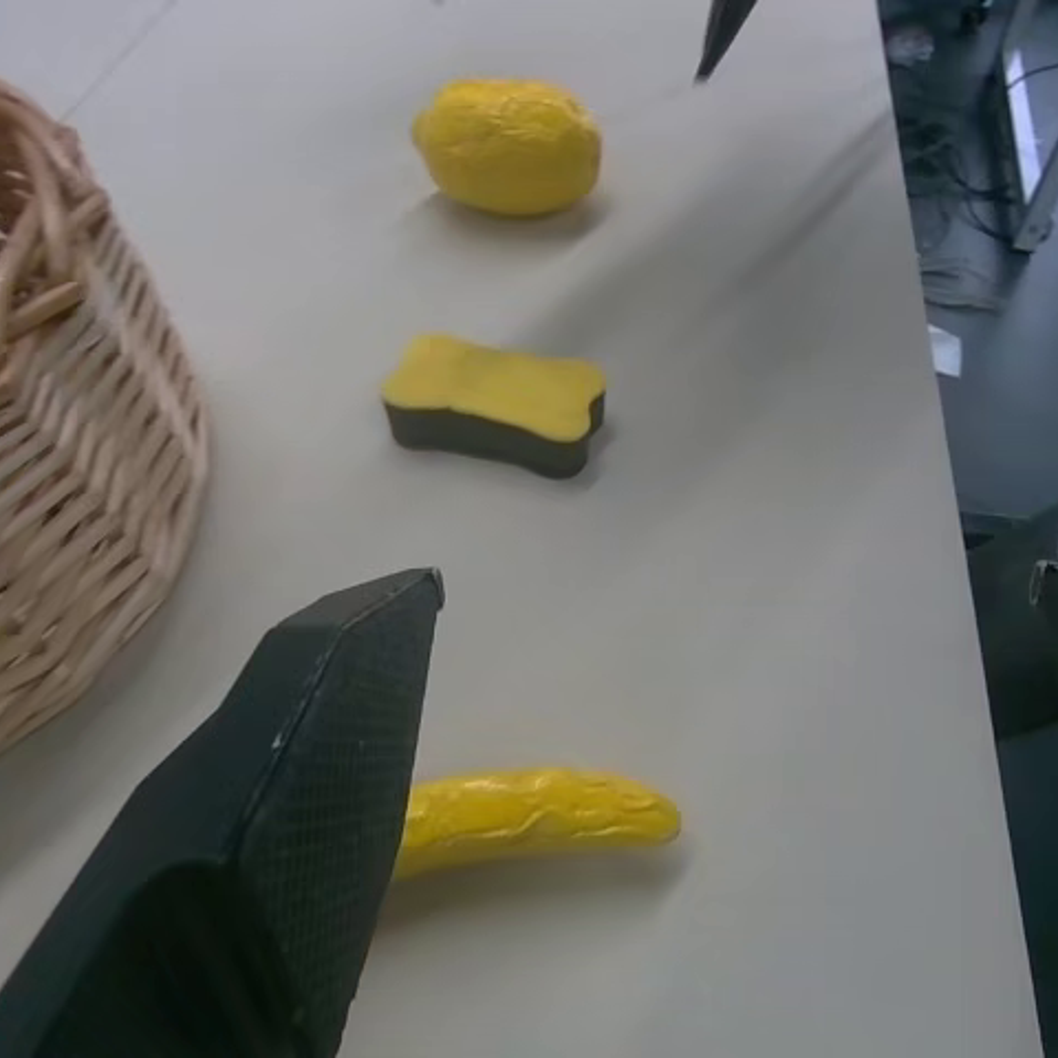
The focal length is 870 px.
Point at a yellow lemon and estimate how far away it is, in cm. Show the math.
Pixel: (512, 148)
Endpoints: (417, 147), (600, 147)
Span in pixels = 600 - 417 = 183 px
Actual span ≈ 7.3 cm
Distance = focal length × actual span / span in pixels = 870 × 7.3 / 183 = 34.7 cm
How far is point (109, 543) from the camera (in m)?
0.206
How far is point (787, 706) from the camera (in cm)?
23.9
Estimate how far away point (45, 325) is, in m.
0.179
